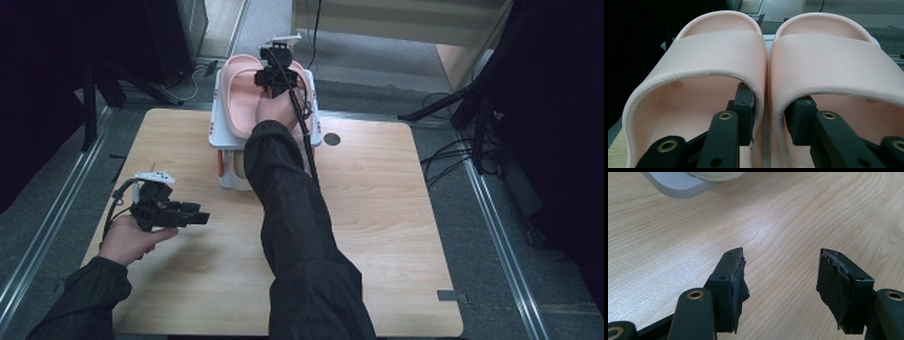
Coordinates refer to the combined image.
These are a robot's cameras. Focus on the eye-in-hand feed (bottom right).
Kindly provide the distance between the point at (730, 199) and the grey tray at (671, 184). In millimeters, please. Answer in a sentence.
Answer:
The estimated distance from the grey tray at (671, 184) to the point at (730, 199) is 60 millimeters.
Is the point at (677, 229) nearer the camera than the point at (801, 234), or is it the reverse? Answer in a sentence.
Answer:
Comparing how far the point at (677, 229) and the point at (801, 234) are from the camera, the nearer is the point at (677, 229).
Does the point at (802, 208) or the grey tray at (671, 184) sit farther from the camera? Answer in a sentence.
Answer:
Between the point at (802, 208) and the grey tray at (671, 184), the object deeper in the scene is the point at (802, 208).
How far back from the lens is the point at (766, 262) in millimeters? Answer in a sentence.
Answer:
The range from the camera to the point at (766, 262) is 193 millimeters.
